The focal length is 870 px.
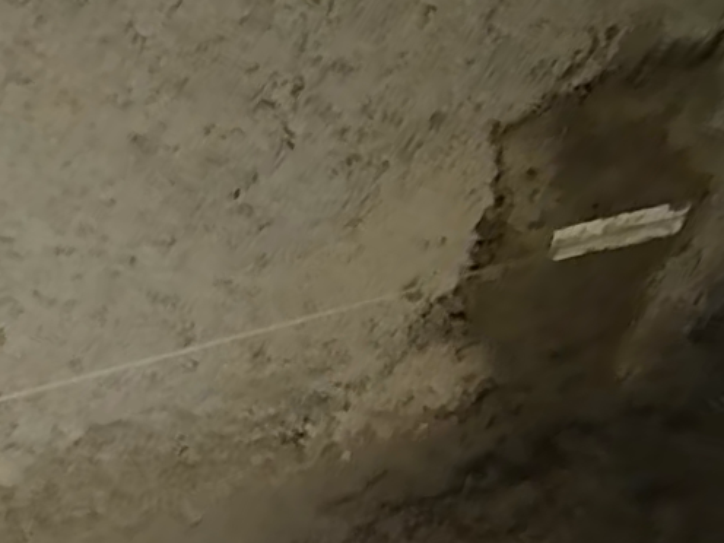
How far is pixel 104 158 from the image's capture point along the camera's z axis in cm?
39.1

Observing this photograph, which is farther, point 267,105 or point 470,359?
point 470,359

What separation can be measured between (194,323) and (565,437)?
16.99 inches

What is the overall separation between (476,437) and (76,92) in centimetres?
48.5

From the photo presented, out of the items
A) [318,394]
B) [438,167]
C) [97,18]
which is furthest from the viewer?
[318,394]

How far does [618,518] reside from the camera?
2.475ft

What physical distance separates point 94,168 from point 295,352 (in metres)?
0.205

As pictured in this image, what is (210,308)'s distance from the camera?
495mm

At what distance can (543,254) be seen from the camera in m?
0.573

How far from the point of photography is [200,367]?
514 mm

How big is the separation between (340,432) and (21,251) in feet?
1.011

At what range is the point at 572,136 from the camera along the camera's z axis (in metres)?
0.534

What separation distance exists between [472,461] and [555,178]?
31.0 centimetres

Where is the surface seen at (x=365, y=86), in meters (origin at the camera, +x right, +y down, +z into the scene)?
(0.002, -0.092, 0.434)

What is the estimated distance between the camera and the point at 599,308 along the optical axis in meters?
0.677

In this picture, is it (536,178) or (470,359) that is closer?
(536,178)

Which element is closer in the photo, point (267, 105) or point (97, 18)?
point (97, 18)

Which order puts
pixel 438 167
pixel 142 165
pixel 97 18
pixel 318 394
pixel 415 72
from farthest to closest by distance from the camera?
pixel 318 394
pixel 438 167
pixel 415 72
pixel 142 165
pixel 97 18

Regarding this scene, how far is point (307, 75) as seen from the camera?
1.363ft

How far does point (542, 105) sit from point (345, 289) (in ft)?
0.527

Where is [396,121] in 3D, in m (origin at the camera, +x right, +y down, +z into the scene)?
(0.018, -0.079, 0.461)

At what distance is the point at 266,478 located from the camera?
0.636m

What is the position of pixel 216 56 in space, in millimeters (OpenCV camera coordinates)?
(-65, -96, 387)
